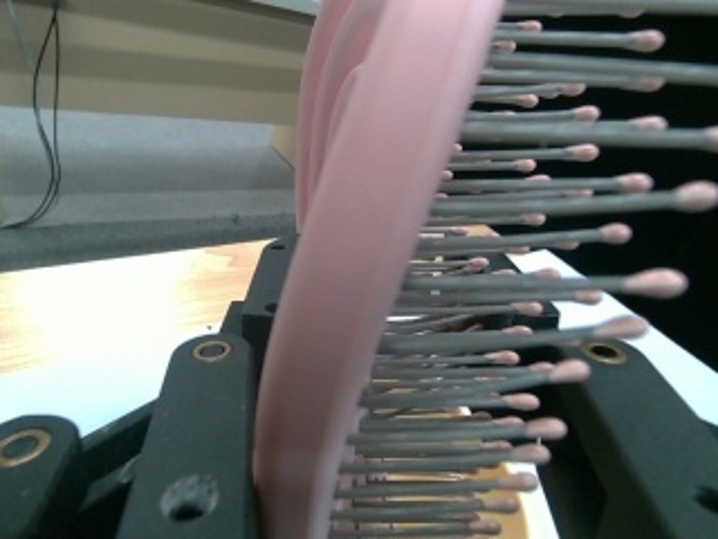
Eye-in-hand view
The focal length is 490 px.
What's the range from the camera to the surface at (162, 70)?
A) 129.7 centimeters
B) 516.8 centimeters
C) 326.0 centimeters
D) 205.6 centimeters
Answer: A) 129.7 centimeters
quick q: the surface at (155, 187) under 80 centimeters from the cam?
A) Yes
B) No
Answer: B) No
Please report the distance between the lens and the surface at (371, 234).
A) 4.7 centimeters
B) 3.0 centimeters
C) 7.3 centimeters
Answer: A) 4.7 centimeters
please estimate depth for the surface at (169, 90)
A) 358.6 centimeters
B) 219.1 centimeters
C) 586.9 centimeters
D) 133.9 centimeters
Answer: D) 133.9 centimeters
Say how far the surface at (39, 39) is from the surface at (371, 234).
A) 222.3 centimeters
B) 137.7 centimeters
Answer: B) 137.7 centimeters
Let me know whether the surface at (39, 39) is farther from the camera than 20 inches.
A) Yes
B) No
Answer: A) Yes
